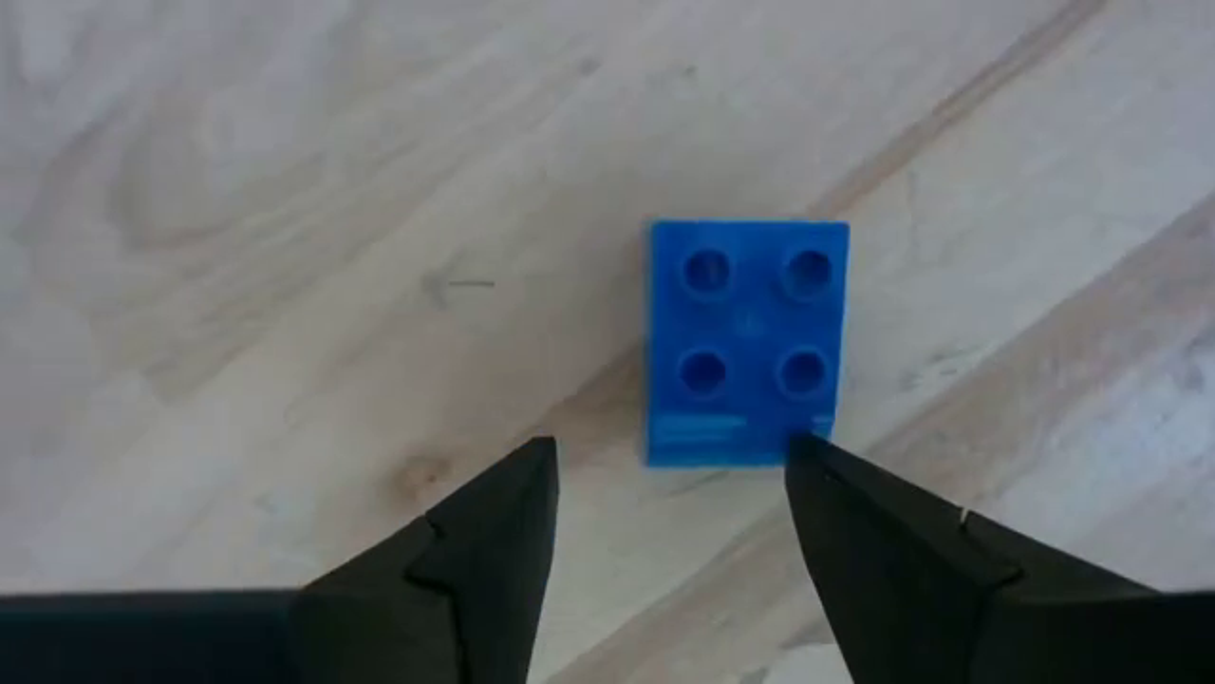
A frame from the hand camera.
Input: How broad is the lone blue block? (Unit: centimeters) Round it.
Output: approx. 3 cm
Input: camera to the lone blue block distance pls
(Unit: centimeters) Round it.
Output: approx. 10 cm
